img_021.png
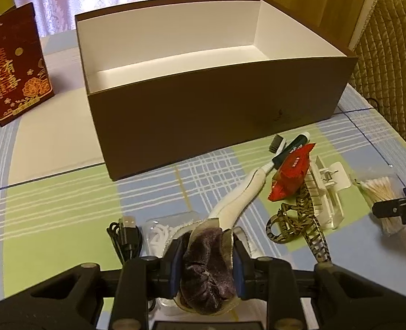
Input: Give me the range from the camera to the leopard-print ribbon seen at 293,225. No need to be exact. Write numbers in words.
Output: twenty-eight centimetres
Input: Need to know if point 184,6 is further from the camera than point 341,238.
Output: yes
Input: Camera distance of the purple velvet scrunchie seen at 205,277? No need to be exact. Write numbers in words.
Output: thirteen centimetres
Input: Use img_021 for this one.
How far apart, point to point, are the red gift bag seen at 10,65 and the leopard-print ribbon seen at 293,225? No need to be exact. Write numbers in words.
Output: forty-two centimetres
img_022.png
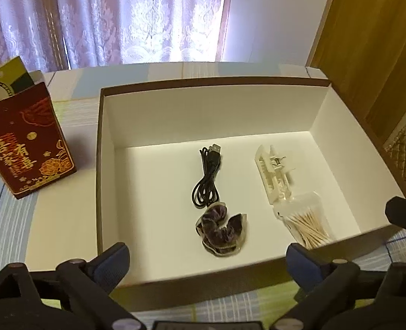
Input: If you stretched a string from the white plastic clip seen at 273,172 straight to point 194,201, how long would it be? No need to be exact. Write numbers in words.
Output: eleven centimetres
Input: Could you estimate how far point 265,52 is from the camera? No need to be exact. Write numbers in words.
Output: ninety-two centimetres
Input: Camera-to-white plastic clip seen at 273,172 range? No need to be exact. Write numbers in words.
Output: thirty-seven centimetres
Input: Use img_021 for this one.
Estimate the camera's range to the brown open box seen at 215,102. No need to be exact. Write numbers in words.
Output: twenty-eight centimetres
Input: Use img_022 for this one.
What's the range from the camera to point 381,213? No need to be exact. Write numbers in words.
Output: thirty-one centimetres
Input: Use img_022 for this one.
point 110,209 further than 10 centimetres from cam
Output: yes
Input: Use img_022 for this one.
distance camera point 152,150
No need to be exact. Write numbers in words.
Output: forty-two centimetres
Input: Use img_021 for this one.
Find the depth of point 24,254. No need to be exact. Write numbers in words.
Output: twenty-four centimetres
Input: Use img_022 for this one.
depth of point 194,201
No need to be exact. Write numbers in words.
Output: thirty-six centimetres
